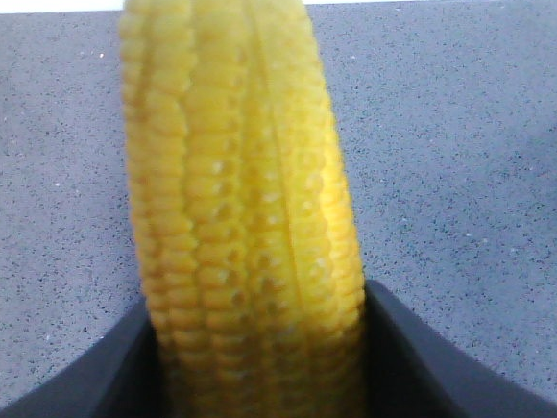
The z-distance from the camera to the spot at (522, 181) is 17.1 in.
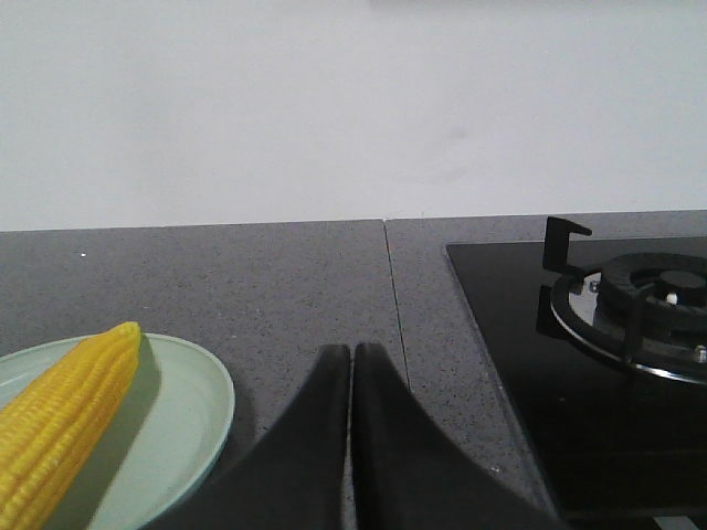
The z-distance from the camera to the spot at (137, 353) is 13.8 in.
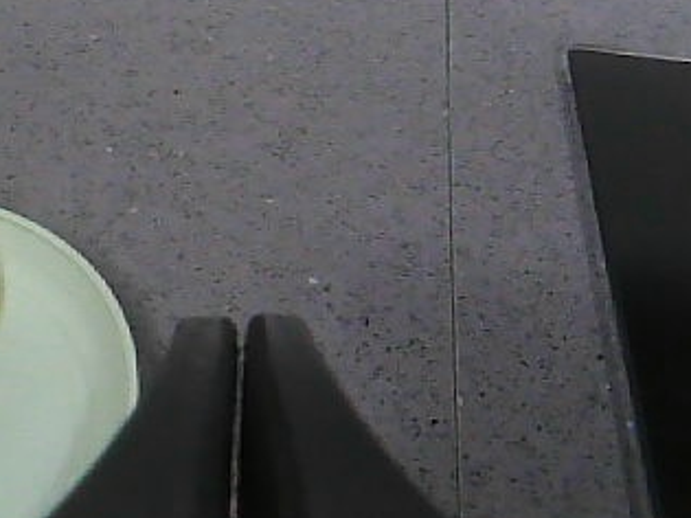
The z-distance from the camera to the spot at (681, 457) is 15.0 in.
